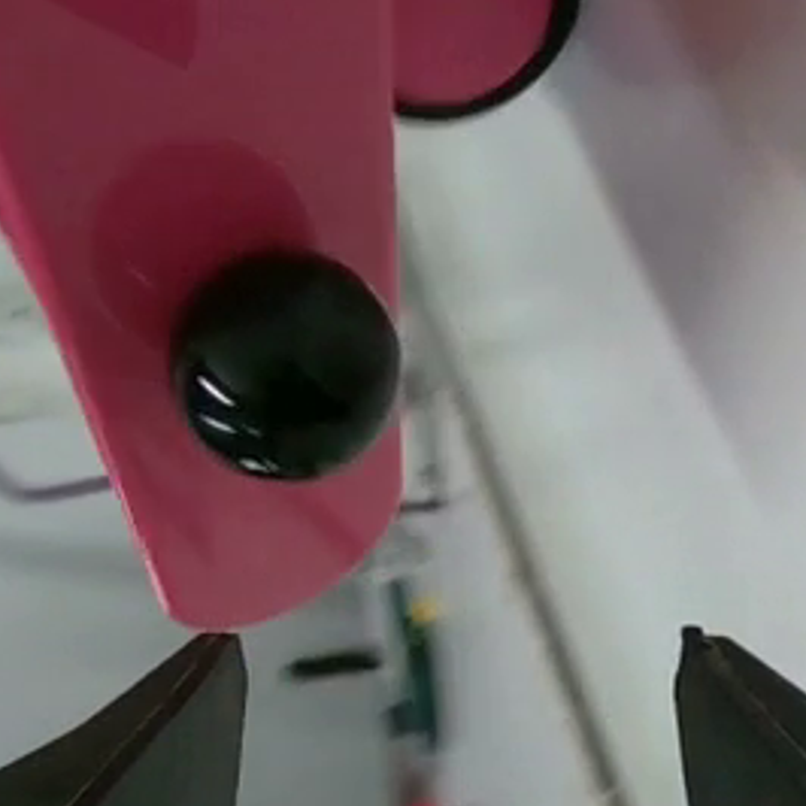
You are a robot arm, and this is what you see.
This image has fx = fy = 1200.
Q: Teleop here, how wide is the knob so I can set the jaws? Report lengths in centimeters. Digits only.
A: 3.0
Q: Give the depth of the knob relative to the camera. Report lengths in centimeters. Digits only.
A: 15.1
